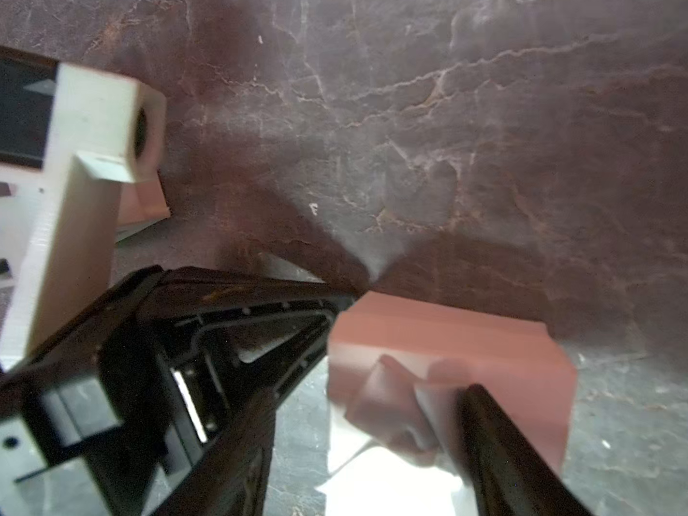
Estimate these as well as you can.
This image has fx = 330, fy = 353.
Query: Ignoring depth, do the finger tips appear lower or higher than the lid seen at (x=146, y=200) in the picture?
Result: Lower.
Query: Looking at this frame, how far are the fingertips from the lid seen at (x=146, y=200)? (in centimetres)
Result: 15.7cm.
